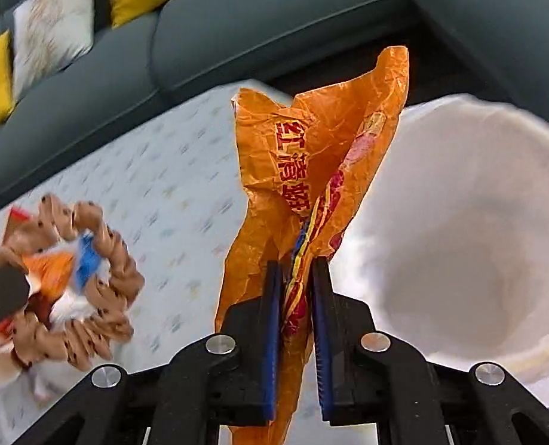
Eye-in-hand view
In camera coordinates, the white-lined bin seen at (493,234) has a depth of 41.3 centimetres.
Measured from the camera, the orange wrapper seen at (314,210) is 11.2 centimetres away.
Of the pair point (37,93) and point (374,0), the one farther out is point (37,93).
